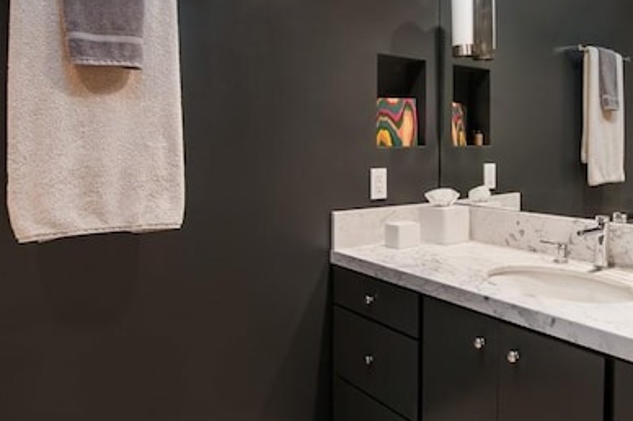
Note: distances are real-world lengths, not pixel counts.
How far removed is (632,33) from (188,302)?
5.51 feet

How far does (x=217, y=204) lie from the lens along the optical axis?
1.68 m

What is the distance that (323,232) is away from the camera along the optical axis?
6.22 feet

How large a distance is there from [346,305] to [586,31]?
1.32m

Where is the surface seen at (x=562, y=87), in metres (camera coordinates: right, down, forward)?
(0.93, -0.46, 1.73)

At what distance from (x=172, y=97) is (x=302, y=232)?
67cm

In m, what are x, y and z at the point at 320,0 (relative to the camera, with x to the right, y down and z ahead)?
(0.02, -0.78, 1.79)

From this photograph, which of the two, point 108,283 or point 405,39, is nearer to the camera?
point 108,283

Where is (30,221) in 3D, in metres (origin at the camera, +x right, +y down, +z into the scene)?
(-0.70, 0.02, 1.34)

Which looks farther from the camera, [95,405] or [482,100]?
[482,100]

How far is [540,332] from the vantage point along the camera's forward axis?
1.13 meters

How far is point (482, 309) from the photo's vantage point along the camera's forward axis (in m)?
1.28

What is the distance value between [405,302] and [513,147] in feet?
2.91

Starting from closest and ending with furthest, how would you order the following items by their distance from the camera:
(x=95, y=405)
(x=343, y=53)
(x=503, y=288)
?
(x=503, y=288)
(x=95, y=405)
(x=343, y=53)

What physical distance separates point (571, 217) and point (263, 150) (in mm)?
1108

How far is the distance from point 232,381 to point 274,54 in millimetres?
1123

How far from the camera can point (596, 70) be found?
1.58m

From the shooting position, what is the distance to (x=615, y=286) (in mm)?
1379

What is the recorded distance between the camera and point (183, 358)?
5.53 ft

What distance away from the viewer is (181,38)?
157cm

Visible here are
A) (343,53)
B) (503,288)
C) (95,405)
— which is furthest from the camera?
(343,53)

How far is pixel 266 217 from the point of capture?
177cm

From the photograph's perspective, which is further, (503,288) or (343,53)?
(343,53)
